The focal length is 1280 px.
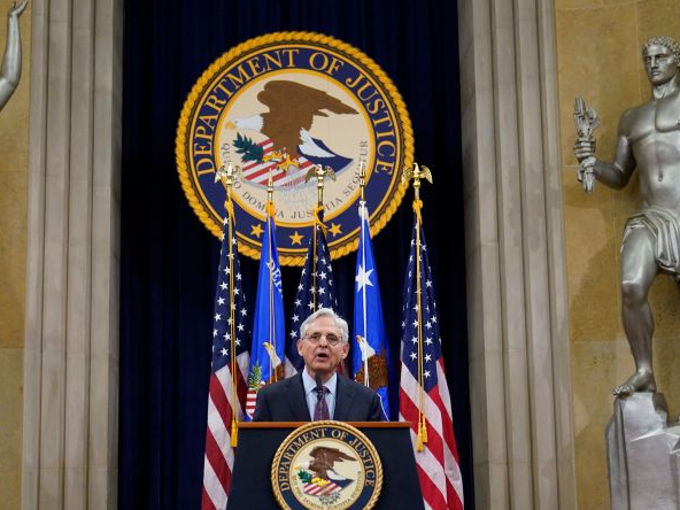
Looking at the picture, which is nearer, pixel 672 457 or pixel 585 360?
pixel 672 457

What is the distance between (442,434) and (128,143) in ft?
11.5

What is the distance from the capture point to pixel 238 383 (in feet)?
28.0

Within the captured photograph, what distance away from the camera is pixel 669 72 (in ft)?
25.7

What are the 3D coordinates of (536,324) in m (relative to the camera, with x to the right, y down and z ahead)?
(1.37, 0.48, 8.94)

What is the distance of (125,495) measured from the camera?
30.5 feet

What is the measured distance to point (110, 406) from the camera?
914 cm

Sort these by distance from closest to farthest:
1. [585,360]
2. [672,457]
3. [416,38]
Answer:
1. [672,457]
2. [585,360]
3. [416,38]

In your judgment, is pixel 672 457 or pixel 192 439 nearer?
pixel 672 457

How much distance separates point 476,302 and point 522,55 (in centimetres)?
184

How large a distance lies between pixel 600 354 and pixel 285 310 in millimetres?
2500

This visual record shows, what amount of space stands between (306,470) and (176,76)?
6.30 metres

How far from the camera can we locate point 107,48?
960cm

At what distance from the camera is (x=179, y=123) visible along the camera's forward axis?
9.76 m

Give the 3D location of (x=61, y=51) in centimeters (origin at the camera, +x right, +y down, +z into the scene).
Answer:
(-200, -146, 914)

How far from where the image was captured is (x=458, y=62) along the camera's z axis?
33.6ft

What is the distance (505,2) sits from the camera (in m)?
9.65

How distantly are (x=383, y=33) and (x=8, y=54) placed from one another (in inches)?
135

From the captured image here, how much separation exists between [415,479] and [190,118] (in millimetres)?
5896

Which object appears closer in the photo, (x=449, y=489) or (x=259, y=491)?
(x=259, y=491)

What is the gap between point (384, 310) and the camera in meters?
9.72

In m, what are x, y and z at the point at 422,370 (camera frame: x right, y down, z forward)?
(0.54, 0.75, 8.36)

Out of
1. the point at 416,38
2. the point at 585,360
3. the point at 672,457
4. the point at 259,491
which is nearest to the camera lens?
the point at 259,491
